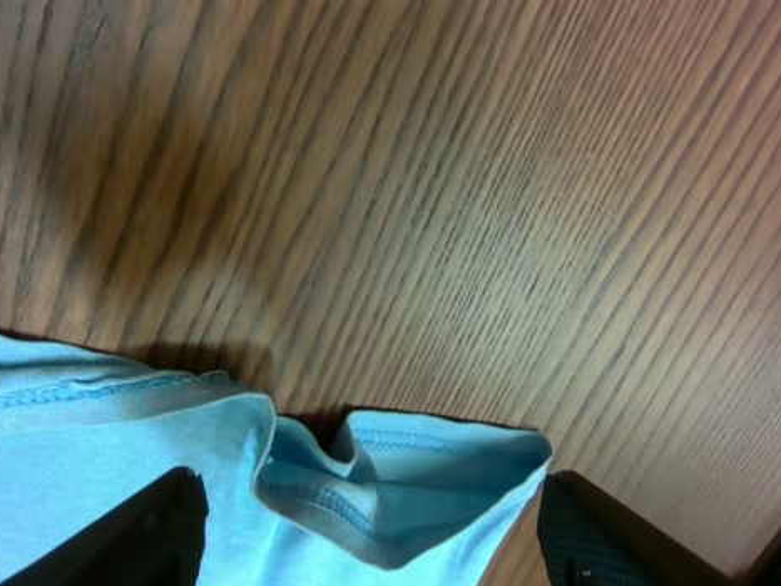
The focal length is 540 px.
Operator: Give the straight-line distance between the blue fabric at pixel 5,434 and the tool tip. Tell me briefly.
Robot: Close to 11.8 centimeters.
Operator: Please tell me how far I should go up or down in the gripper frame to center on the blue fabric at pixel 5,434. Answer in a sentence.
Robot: Shift 2.7 centimeters down.
